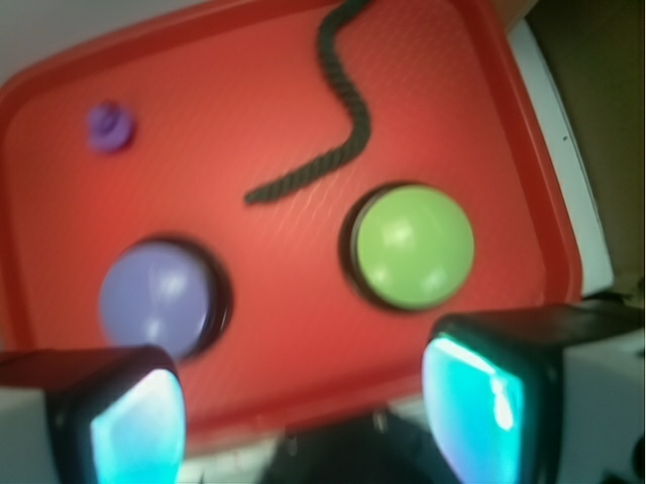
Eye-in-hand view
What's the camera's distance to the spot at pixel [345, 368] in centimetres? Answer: 22.5 centimetres
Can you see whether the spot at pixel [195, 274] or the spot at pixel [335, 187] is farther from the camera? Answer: the spot at pixel [335, 187]
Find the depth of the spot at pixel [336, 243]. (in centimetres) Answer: 23.0 centimetres
